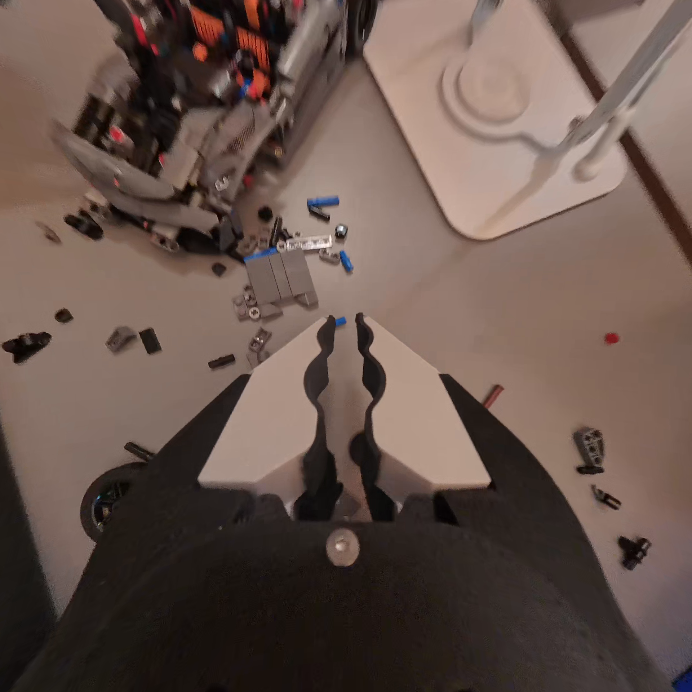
The surface at <512, 355> and the surface at <551, 27>: which of them is farther from the lens? the surface at <551, 27>
From the surface at <691, 450>, how far is the surface at <132, 16> (cm)? about 46.1 centimeters
Is the surface at <644, 71> or the surface at <691, 450> the nearer one? the surface at <644, 71>
The surface at <151, 184> and the surface at <644, 531>: which of them is farther from the lens? the surface at <644, 531>
Give the depth of the surface at <132, 16> relative to the camera. Answer in cm. about 16.6 centimeters
need distance the surface at <551, 27> to the surface at <644, 531>
Answer in cm. about 42.5 centimeters
Please determine how far apart the surface at <644, 71> and the surface at <151, 184> are. Answer in cm. about 28.3 centimeters
